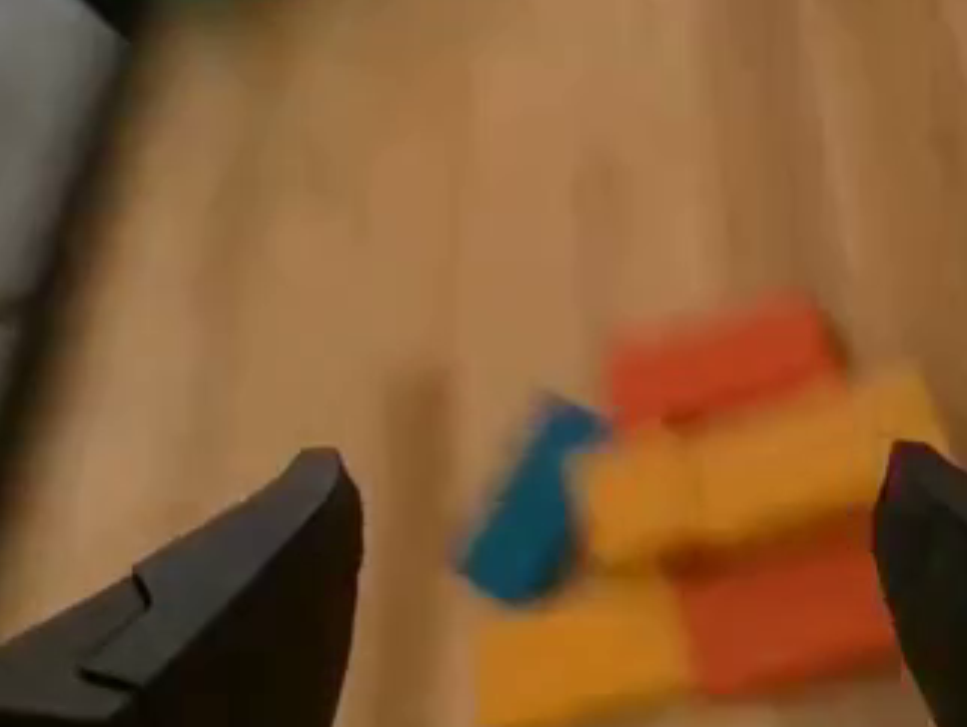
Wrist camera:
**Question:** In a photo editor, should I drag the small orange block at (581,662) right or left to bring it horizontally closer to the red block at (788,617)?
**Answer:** right

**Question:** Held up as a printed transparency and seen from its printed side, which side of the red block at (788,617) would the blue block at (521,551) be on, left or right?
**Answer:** left

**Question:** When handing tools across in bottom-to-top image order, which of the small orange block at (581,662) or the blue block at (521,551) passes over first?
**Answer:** the small orange block

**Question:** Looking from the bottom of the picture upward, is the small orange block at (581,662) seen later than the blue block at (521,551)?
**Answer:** no

